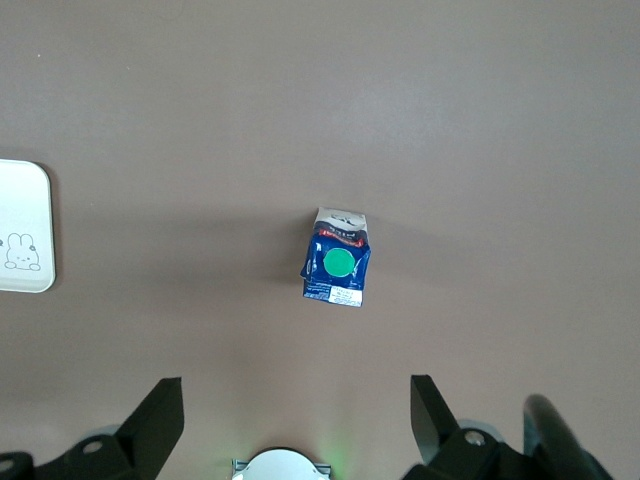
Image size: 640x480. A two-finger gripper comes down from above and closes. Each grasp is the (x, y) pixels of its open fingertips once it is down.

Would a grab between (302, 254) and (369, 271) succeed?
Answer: Yes

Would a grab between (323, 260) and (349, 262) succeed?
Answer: No

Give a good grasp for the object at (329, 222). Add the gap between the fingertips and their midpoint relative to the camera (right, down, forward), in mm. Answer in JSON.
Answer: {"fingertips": [[299, 254], [372, 272]], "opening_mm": 90, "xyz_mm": [16, 26, 465]}

